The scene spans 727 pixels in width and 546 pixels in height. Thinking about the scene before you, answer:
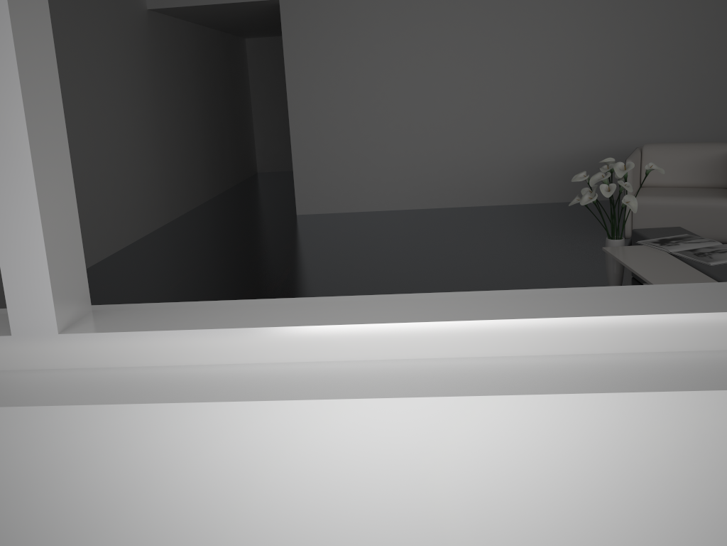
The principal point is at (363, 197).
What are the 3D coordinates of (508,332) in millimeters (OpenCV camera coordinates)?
(223, 206, 961)

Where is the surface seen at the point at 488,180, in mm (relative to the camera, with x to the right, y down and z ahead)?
(1315, -179, 6598)

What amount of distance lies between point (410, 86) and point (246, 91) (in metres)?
4.60

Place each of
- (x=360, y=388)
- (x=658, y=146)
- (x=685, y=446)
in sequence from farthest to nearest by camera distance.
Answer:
(x=658, y=146) → (x=685, y=446) → (x=360, y=388)

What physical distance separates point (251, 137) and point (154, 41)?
155 inches

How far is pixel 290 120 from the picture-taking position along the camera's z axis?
21.8 ft

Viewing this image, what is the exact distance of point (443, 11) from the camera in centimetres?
634

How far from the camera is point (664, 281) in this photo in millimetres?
2941

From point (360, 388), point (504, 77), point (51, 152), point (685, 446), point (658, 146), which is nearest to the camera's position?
point (360, 388)

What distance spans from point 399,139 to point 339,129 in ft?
2.12

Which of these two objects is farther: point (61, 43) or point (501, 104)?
point (501, 104)

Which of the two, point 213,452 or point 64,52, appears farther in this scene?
point 64,52

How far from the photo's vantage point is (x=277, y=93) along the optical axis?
10.6m

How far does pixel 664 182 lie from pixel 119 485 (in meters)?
4.76

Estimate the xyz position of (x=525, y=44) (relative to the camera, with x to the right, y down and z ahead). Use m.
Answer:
(1.64, -1.55, 6.34)

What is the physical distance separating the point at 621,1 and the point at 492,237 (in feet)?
9.40

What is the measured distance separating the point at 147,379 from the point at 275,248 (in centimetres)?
444

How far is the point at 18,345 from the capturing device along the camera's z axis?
3.36 feet

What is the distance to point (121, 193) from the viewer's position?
5.77 meters

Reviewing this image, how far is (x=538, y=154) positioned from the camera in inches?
257

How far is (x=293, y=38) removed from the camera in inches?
255

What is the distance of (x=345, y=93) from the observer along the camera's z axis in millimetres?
6548
